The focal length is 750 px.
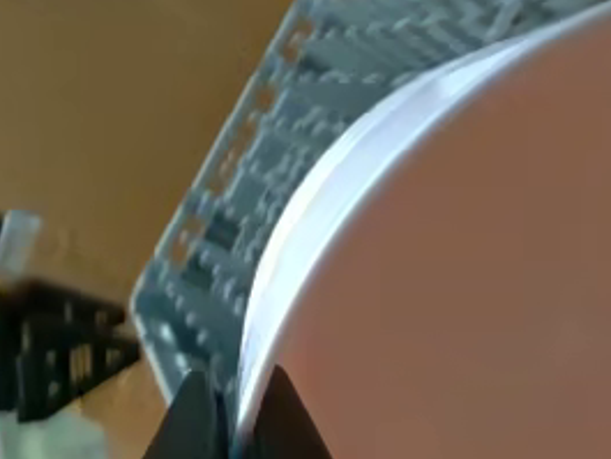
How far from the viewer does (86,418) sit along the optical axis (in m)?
1.20

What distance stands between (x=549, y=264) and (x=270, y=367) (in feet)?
0.20

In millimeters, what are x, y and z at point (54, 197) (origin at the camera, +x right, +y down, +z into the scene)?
(-360, -46, 1039)

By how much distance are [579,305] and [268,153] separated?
2.541 feet

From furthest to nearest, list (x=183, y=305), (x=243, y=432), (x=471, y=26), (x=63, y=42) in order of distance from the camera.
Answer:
1. (x=63, y=42)
2. (x=183, y=305)
3. (x=471, y=26)
4. (x=243, y=432)

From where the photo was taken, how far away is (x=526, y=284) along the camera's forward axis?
128mm

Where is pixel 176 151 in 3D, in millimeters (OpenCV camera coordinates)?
(-190, -115, 1081)

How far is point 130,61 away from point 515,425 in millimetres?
979

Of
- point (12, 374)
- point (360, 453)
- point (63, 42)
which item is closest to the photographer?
point (360, 453)

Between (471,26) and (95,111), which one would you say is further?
(95,111)

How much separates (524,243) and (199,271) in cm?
79.3

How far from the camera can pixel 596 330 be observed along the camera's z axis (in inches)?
5.25

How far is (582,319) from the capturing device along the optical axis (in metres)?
0.13

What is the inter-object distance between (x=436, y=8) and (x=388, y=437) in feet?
1.96

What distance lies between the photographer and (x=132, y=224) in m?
1.09

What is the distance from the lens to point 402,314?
123 millimetres

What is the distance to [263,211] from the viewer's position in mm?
883

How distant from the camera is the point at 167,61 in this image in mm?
1049

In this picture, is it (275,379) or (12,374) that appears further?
(12,374)

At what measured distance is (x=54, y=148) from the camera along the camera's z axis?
102.3 centimetres

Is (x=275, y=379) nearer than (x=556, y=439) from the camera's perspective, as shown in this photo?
Yes

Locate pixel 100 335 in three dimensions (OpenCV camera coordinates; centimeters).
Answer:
(-13.5, 6.9, 48.9)

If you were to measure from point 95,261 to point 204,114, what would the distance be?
0.27 meters
